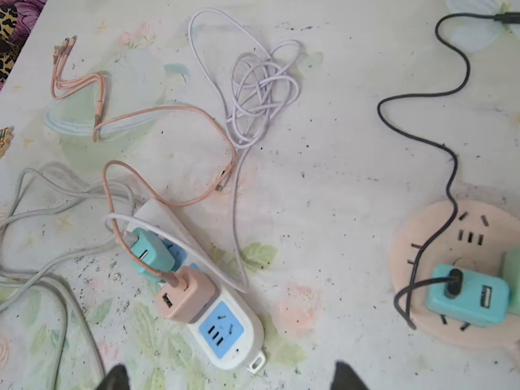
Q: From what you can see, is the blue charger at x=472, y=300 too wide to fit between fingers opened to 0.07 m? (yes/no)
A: no
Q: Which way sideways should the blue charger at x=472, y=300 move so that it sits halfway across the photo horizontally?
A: left
